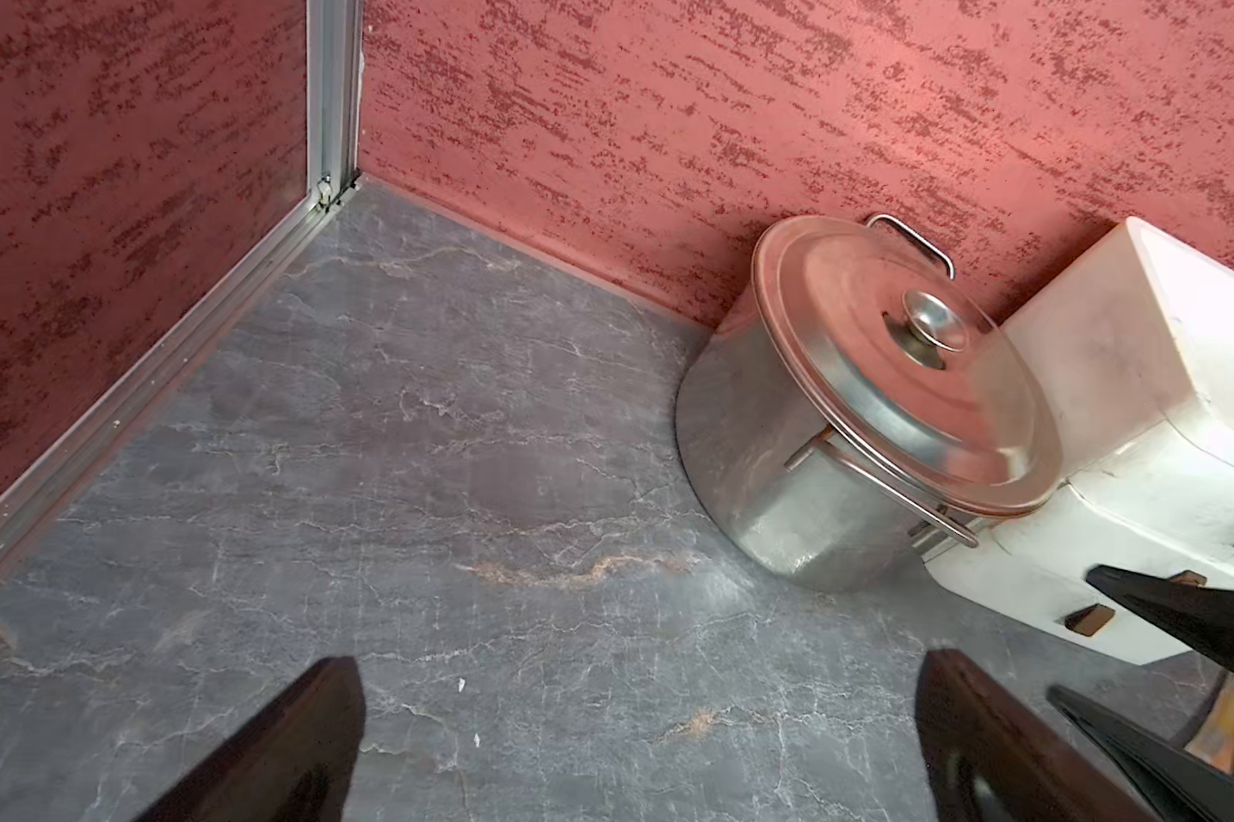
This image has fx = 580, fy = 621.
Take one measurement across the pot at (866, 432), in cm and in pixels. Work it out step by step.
True size ≈ 27.0 cm
Edge pixels: (699, 500), (984, 314)
Size in pixels = √((984 - 699)² + (500 - 314)²) = 340 px
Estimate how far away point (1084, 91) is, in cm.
45.1
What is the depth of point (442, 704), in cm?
33.0
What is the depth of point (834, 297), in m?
0.416
